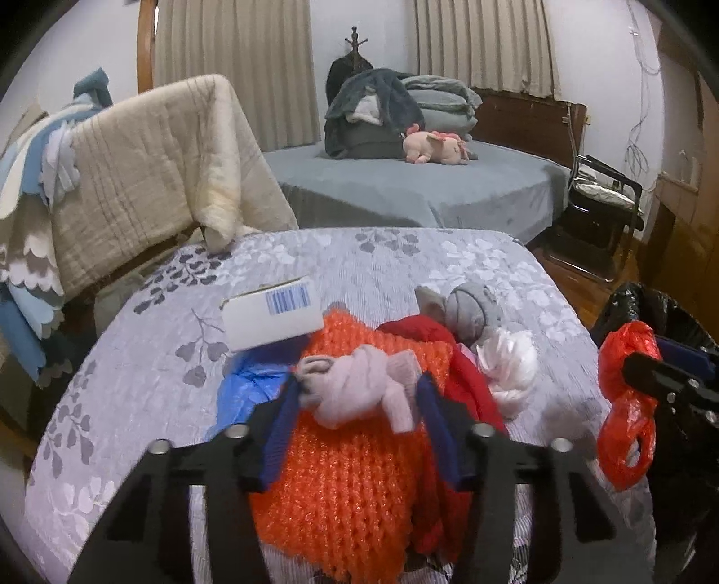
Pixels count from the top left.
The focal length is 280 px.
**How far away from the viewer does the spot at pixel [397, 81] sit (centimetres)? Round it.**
105

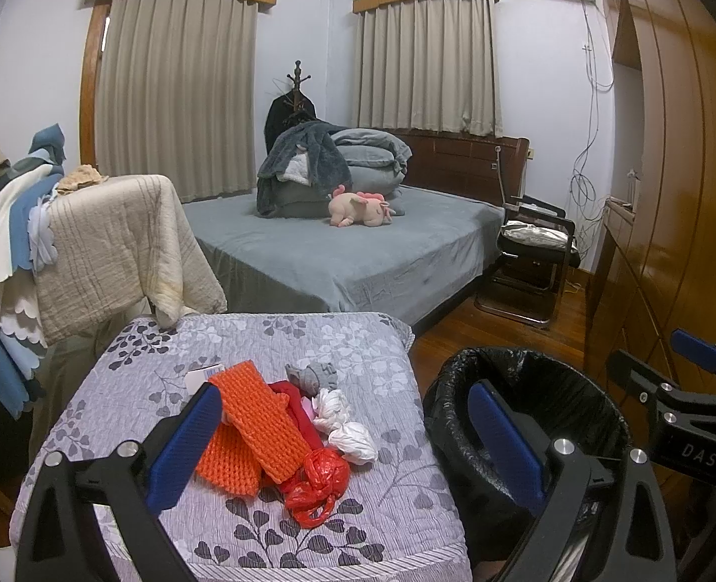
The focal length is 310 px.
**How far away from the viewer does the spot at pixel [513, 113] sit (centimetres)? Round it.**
194

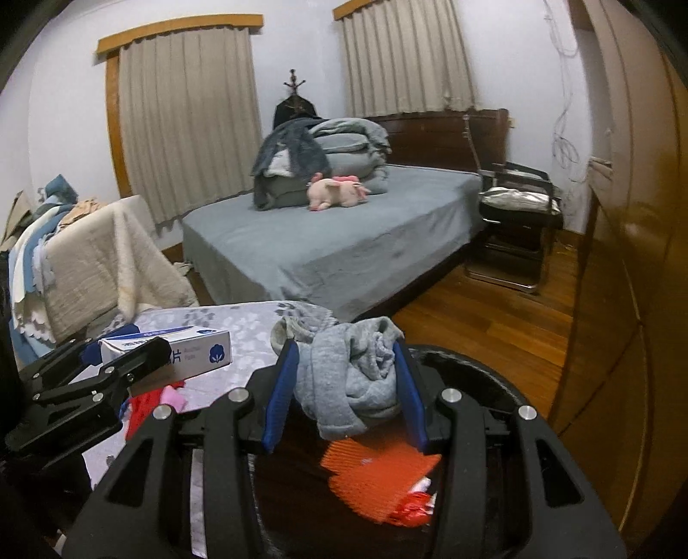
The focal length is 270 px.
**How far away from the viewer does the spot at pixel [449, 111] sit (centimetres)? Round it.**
182

